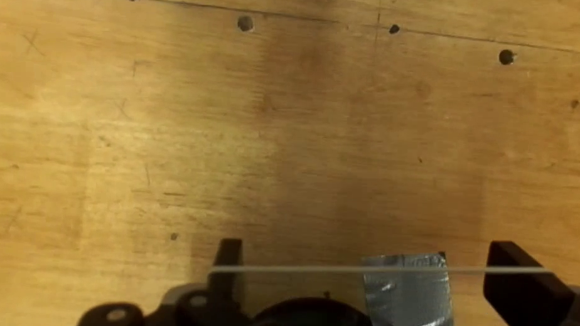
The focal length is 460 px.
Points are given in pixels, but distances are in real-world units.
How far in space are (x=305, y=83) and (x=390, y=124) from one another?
0.06m

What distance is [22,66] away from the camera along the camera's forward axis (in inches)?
10.63

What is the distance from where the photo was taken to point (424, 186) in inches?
10.61

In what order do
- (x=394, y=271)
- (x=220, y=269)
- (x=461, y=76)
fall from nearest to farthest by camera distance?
(x=220, y=269)
(x=394, y=271)
(x=461, y=76)

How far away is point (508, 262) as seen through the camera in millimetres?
146

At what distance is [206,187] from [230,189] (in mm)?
13

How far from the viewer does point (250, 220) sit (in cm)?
26.1

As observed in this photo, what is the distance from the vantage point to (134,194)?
0.26 m

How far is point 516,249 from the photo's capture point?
0.15m

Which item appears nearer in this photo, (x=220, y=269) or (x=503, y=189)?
(x=220, y=269)

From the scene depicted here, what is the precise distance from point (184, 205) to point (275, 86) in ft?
0.29

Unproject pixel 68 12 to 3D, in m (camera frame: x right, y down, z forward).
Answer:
(-0.132, -0.090, 0.277)

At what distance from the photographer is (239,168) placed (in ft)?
0.87

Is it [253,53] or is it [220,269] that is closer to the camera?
[220,269]

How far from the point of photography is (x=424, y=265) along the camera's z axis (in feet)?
0.86

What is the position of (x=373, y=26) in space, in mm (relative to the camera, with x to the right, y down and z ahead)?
(50, -82, 284)

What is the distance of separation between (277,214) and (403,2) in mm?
149
